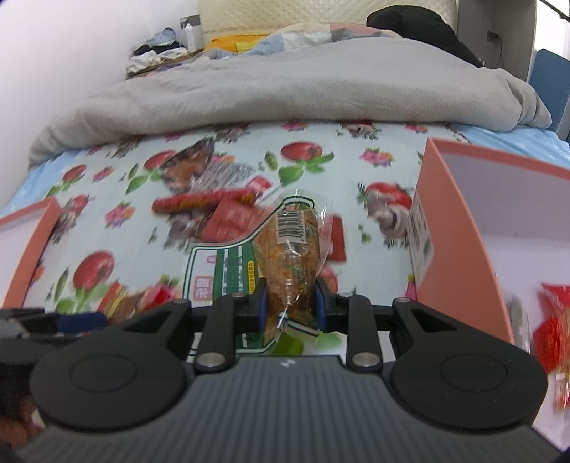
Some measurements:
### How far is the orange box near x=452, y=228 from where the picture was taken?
155 mm

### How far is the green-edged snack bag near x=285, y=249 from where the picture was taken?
133 mm

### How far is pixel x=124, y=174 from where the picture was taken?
413 mm

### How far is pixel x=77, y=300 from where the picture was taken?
223 mm

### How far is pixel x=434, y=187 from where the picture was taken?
196 mm

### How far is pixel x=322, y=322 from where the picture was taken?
98 mm

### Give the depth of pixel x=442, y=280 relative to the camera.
165 mm

